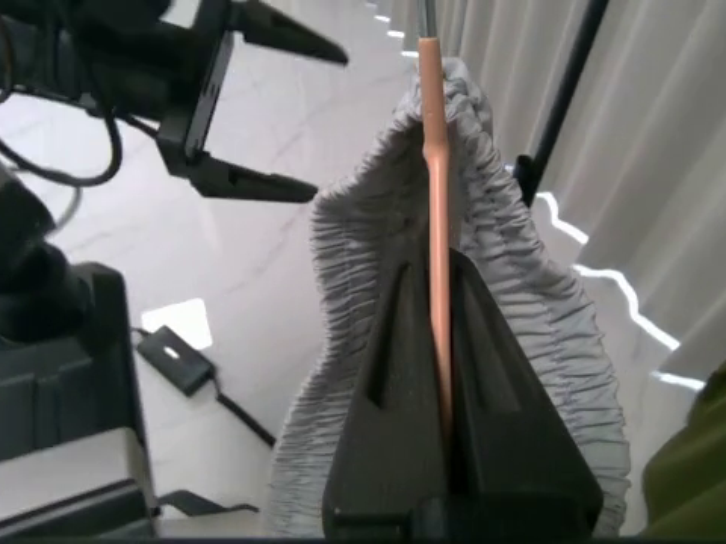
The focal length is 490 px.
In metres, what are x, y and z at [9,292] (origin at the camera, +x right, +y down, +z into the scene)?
(-0.319, 0.018, 0.456)

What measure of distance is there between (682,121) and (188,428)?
4.548 feet

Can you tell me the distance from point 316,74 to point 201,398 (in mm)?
1575

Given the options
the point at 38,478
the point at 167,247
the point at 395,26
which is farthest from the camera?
the point at 395,26

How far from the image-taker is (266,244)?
1.596 meters

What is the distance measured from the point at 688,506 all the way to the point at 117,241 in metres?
1.583

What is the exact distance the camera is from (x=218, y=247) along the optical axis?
5.178 feet

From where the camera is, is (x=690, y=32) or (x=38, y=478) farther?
(x=690, y=32)

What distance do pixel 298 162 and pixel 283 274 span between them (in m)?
0.534

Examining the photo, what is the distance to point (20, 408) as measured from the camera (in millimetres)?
468

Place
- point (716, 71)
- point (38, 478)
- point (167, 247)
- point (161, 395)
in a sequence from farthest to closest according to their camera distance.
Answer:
point (167, 247) > point (161, 395) > point (716, 71) > point (38, 478)

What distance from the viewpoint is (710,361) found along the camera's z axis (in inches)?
45.90

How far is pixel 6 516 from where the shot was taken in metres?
0.409

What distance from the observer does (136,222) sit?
64.03 inches

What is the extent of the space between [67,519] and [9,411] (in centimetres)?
12.0

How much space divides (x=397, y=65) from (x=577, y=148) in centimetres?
112.6

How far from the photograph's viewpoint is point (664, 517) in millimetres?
605

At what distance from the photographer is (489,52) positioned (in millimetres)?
1706

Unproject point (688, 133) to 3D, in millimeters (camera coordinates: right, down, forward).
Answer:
(771, -328, 1111)

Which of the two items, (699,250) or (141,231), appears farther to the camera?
(141,231)

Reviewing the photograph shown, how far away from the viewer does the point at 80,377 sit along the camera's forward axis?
1.615 feet

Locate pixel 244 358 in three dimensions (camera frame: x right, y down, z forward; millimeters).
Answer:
(-317, 232, 1331)
